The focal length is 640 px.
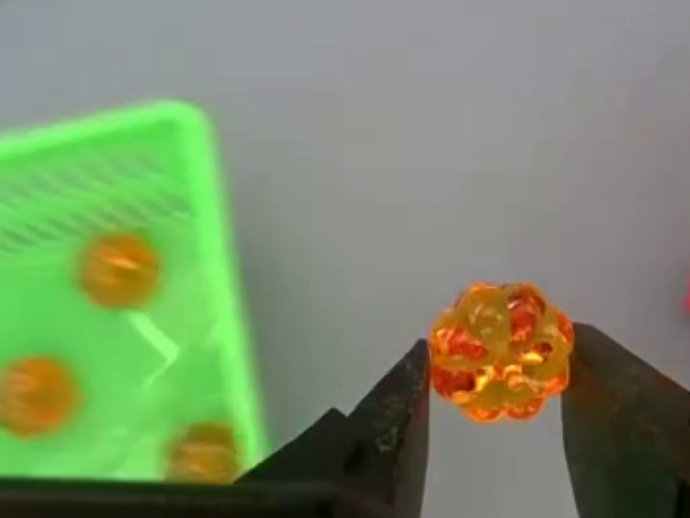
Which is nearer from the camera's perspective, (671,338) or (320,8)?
(671,338)

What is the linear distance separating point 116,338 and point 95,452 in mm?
35

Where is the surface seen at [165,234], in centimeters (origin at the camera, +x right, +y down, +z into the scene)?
(-5.7, -0.8, 21.1)

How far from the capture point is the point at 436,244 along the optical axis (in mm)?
212

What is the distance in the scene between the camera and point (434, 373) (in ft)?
0.310

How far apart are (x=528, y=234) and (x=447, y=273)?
0.031 metres

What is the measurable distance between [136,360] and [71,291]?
31mm

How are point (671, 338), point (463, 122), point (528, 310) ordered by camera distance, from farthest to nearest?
point (463, 122), point (671, 338), point (528, 310)

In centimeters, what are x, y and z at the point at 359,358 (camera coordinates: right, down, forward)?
(0.5, 3.2, 20.6)

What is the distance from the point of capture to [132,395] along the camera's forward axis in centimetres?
20.5

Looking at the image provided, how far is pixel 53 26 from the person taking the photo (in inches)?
9.38

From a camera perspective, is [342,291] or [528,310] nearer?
[528,310]

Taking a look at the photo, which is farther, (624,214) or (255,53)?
(255,53)

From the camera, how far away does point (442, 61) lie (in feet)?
0.744

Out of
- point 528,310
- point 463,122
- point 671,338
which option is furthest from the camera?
point 463,122

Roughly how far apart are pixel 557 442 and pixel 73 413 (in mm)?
167

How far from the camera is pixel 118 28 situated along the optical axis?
23.7 cm

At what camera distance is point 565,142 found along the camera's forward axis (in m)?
0.217

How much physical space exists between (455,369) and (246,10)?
0.185 meters

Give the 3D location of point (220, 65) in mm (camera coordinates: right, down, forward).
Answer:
(-44, -69, 231)

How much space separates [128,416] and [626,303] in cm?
16.4

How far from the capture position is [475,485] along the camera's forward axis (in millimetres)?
195

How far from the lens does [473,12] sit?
23.0cm
